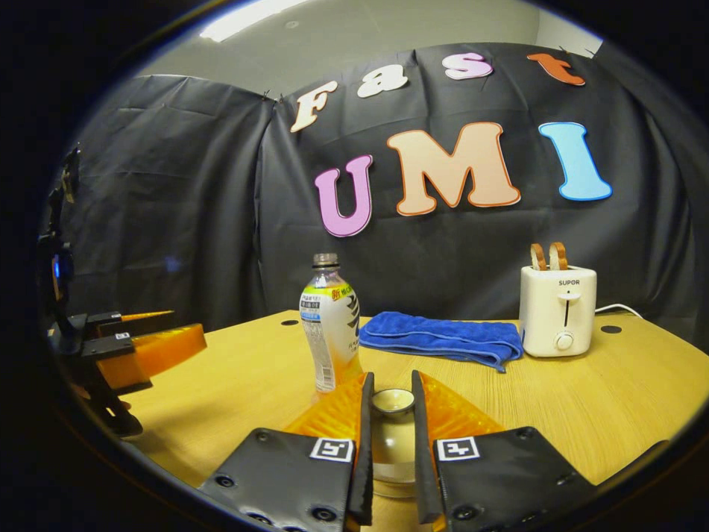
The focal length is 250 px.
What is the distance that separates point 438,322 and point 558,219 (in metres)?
0.463

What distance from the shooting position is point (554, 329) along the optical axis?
262 millimetres

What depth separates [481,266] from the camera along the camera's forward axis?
0.608 m

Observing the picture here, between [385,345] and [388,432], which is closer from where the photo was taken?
[388,432]

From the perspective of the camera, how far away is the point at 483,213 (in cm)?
59.4

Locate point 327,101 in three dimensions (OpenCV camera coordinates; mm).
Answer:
(-192, -975, 985)

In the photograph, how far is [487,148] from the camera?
57.4 centimetres

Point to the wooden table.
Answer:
[588, 399]

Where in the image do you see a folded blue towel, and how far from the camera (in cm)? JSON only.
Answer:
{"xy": [443, 337], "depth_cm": 39.9}

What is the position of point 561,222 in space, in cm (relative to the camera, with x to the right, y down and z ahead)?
(54.3, -14.1, 45.3)

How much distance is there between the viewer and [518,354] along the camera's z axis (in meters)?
0.303

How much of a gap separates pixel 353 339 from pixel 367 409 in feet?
0.445

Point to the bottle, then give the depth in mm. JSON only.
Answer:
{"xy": [329, 332], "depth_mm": 220}

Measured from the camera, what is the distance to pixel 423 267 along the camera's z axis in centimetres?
70.1

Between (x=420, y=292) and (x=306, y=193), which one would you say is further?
(x=306, y=193)

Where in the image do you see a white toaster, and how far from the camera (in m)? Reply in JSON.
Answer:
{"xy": [558, 311], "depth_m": 0.259}

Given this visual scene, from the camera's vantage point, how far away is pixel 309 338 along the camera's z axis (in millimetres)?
235

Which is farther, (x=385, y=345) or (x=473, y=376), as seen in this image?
(x=385, y=345)

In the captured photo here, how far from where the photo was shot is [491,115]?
0.562 meters

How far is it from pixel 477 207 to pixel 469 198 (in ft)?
0.130

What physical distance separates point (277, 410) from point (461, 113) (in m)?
1.014
